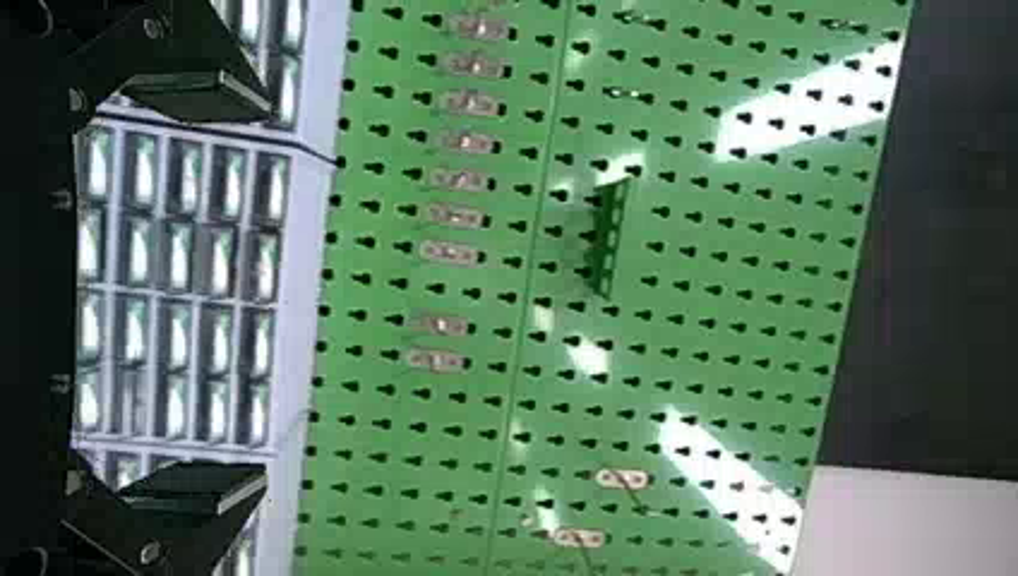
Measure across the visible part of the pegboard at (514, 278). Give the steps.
True span ~ 77.0 cm
Edge pixels: (328, 261), (844, 310)
Apparent span = sqrt((844 - 328)**2 + (310 - 261)**2) = 518 px
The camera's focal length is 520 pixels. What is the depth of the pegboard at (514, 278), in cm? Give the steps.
Distance = focal length * true span / apparent span = 520 * 77.0 / 518 = 77.3 cm
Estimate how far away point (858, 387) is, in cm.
88.5
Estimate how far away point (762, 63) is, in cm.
72.3
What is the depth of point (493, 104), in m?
0.689
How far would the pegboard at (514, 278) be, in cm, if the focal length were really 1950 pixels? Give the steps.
Distance = focal length * true span / apparent span = 1950 * 77.0 / 518 = 289.9 cm
